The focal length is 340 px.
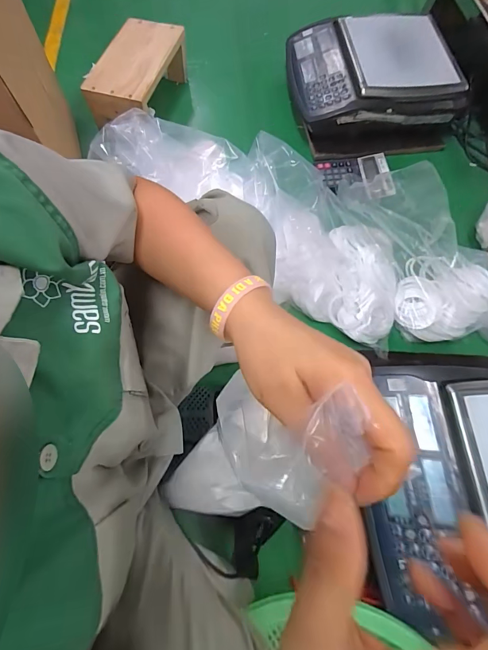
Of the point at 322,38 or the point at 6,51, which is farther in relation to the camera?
the point at 322,38

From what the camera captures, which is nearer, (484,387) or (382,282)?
(484,387)

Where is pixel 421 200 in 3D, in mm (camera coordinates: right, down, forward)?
(363, -278, 734)

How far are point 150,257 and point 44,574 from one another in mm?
222

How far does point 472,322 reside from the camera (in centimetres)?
73.6

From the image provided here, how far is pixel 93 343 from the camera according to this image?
22.5 cm

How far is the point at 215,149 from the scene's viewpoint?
686mm

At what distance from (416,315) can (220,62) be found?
3.371ft

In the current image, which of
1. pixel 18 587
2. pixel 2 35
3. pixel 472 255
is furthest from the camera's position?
pixel 472 255

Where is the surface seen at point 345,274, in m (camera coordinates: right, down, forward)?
(0.197, -0.119, 0.720)

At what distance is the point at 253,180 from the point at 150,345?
1.301 ft

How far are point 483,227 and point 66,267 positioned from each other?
2.738 ft

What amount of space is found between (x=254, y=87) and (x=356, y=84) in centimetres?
52.4

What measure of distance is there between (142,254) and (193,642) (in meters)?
0.306

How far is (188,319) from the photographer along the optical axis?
1.252 feet

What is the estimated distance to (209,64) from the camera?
101.3 cm

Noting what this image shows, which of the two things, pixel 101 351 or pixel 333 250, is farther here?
pixel 333 250

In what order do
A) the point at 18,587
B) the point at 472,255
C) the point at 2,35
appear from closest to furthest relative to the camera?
1. the point at 18,587
2. the point at 2,35
3. the point at 472,255

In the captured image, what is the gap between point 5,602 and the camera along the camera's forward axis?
194 millimetres

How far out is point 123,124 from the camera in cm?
56.6

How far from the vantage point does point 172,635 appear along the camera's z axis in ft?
1.026

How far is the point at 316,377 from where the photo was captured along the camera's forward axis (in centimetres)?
19.9

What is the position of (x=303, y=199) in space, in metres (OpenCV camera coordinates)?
(0.113, -0.262, 0.661)
